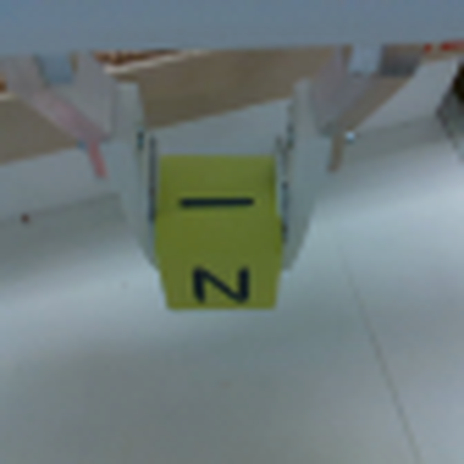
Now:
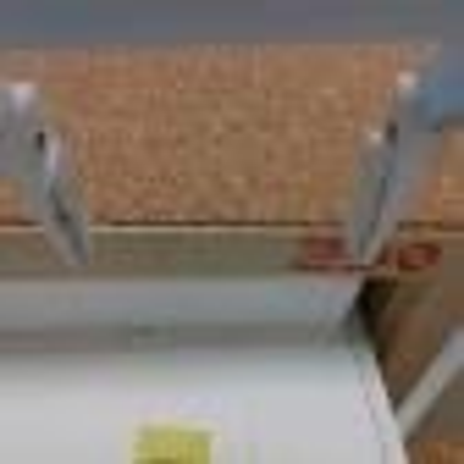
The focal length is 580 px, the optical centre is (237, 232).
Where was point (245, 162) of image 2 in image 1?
out of view
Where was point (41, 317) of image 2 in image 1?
[71, 185]
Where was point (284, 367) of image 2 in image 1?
[377, 182]
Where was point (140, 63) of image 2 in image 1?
out of view
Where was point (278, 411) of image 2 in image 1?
[381, 237]
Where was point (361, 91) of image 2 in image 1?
out of view
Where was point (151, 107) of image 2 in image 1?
out of view
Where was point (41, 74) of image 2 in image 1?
out of view
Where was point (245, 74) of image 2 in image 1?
out of view
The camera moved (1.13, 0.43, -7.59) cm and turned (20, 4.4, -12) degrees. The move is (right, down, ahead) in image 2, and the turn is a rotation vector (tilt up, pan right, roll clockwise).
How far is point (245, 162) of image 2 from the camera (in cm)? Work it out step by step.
In image 1: out of view, so can't triangulate
Estimated depth ≈ 30.8 cm
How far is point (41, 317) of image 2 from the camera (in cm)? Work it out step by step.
In image 1: (71, 185)
Lens distortion: small
With the camera's turn undone = (71, 185) rotated by (-20, -4.4, 12) degrees = (9, 350)
Parallax in y = 350 - 317 = 33 px
Pixels from centre = 350 - 232 = 118 px
Depth = (focal length · move down - pixels from centre · move ahead) / parallax = (580 · 0.43 - 118 · (-7.59)) / 33 = (249.4 - (-895.62)) / 33 = 1145.02 / 33 = 34.7 cm
